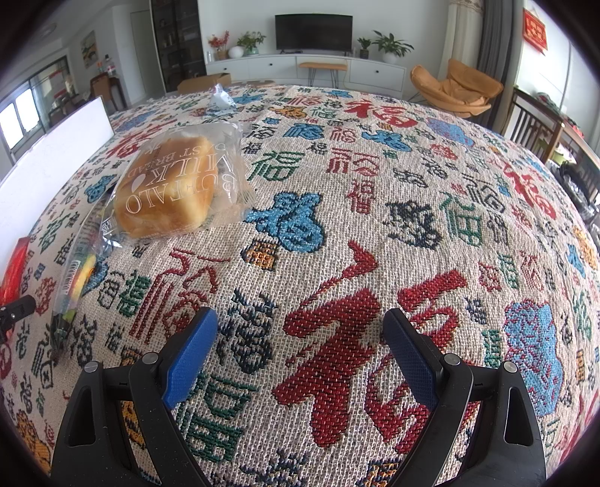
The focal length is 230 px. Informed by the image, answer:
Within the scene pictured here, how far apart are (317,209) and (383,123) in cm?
21.1

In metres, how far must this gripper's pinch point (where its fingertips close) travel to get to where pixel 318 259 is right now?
0.033

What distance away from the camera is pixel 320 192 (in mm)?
175

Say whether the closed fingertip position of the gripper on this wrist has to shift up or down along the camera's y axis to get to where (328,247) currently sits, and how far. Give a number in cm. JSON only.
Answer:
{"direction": "up", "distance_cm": 3.7}

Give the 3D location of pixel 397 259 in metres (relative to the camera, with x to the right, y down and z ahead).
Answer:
(0.064, 0.007, 0.137)

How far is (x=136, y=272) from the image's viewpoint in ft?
0.436

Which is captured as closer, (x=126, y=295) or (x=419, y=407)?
(x=419, y=407)

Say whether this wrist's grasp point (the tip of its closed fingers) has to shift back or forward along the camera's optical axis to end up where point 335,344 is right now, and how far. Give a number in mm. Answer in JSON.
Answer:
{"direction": "back", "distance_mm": 22}

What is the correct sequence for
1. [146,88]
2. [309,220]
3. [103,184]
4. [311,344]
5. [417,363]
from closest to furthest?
1. [417,363]
2. [311,344]
3. [309,220]
4. [103,184]
5. [146,88]

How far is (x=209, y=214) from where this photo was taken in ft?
0.513

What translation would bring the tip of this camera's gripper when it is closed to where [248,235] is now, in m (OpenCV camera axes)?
(-0.033, -0.045, 0.022)

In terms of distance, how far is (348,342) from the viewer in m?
0.108

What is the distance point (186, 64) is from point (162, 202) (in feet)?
11.227

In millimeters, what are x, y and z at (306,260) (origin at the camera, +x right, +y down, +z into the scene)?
(6, 7, 138)

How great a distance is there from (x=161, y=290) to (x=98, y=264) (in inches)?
3.16

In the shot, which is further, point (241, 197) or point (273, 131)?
point (273, 131)

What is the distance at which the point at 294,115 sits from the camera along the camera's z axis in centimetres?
28.4

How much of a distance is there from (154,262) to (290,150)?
0.532 ft

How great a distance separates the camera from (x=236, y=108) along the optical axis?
301mm

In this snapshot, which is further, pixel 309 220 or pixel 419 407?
pixel 309 220

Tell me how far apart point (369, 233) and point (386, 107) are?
30.9 cm

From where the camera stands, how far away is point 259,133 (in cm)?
24.8

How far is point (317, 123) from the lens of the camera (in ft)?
0.865

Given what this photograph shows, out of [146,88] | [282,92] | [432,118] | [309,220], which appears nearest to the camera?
[309,220]

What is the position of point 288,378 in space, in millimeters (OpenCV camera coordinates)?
(-4, 62, 97)

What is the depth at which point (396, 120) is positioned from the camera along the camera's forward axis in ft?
0.944

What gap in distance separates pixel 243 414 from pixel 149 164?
0.528ft
